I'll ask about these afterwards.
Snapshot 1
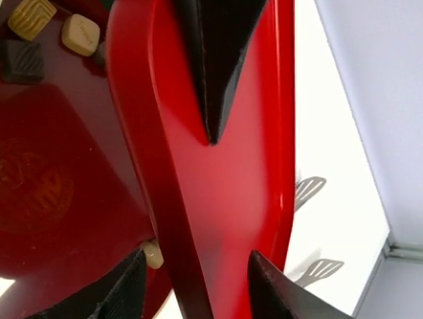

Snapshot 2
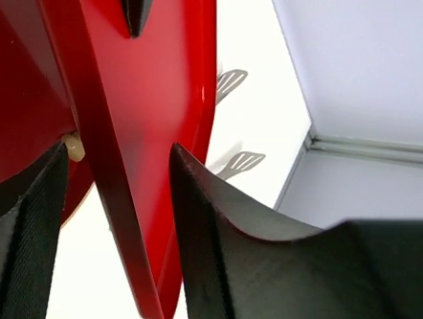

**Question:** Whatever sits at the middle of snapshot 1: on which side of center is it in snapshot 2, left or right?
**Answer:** left

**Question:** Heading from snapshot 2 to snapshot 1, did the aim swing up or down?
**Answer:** up

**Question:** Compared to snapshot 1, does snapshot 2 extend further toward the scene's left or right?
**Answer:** right

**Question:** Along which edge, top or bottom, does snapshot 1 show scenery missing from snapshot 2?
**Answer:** top

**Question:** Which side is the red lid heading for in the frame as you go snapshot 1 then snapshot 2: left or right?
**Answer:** left

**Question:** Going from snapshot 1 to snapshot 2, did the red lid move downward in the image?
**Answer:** no

